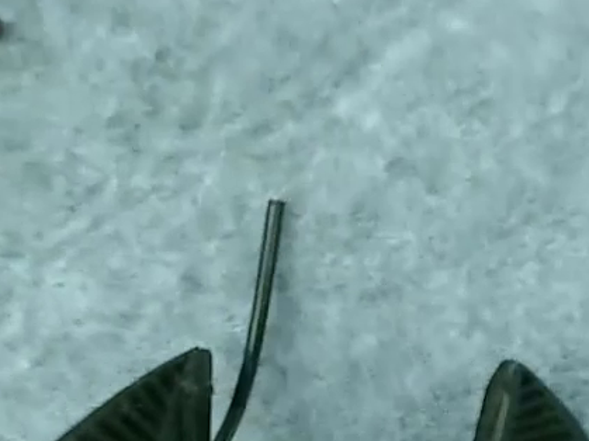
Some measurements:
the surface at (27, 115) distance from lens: 12.2 centimeters
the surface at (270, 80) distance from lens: 12.0 centimeters
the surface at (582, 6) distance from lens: 11.8 centimeters
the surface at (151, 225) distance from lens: 12.8 centimeters
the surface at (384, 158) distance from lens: 12.5 centimeters
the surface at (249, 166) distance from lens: 12.5 centimeters
